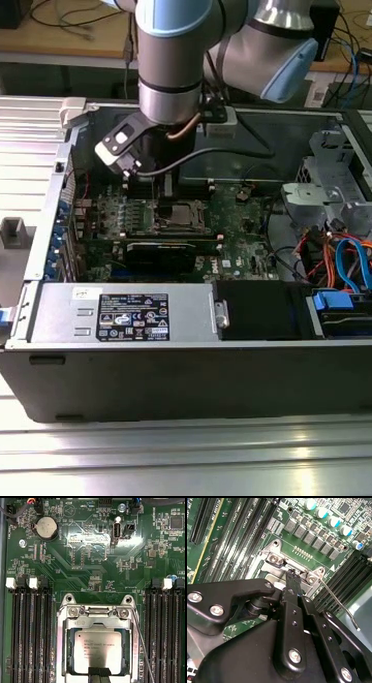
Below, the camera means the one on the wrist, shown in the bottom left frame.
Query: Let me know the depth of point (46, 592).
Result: 6.4 in
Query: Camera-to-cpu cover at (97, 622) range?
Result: 6.4 in
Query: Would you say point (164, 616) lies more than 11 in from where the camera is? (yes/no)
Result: No
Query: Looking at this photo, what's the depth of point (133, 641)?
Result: 6.6 in
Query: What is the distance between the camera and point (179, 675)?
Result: 6.5 in
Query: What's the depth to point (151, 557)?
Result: 6.8 in
